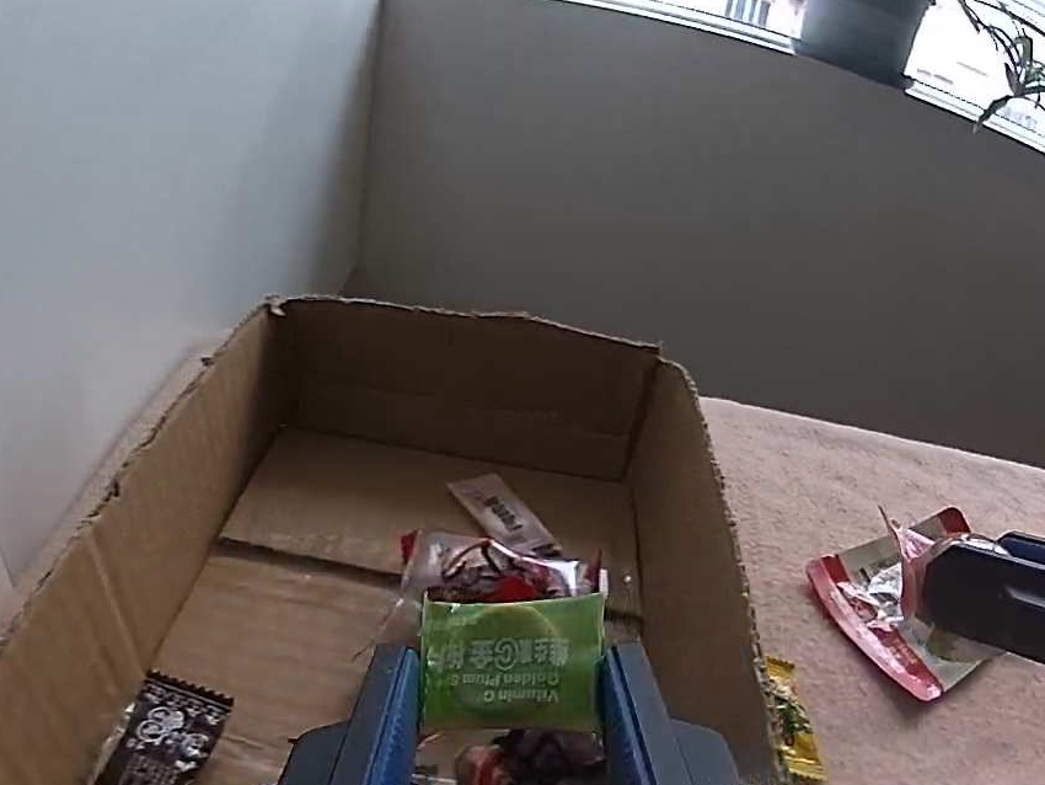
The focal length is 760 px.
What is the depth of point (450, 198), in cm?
75.2
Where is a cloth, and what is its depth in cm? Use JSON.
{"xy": [1012, 759], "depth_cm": 22.4}
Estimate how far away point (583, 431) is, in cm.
31.1
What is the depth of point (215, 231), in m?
0.393
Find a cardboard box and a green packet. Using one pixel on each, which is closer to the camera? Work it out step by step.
Cardboard box: pixel (232, 554), depth ≈ 25.2 cm
Green packet: pixel (499, 665), depth ≈ 11.9 cm
Comparison: 11.9 < 25.2
Answer: green packet
